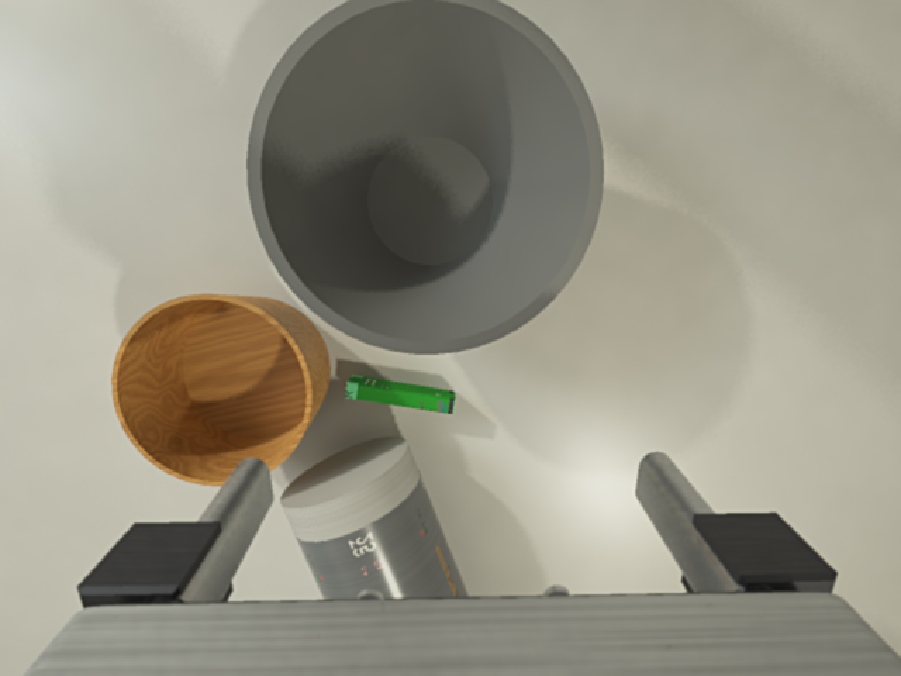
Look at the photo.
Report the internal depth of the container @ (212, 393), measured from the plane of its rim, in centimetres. 4.1
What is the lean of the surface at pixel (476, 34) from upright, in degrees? 25
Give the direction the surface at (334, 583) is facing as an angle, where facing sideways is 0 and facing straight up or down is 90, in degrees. 63
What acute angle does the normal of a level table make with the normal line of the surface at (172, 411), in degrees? 86
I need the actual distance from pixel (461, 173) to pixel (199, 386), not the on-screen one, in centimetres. 16.0
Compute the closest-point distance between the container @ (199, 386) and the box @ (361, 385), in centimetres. 0.9
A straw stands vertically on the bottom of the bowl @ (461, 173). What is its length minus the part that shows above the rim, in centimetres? 5.4
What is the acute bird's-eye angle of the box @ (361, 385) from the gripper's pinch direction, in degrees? 10
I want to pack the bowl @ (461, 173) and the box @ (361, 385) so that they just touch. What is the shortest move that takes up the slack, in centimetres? 4.3
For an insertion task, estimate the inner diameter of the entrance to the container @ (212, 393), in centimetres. 7.3
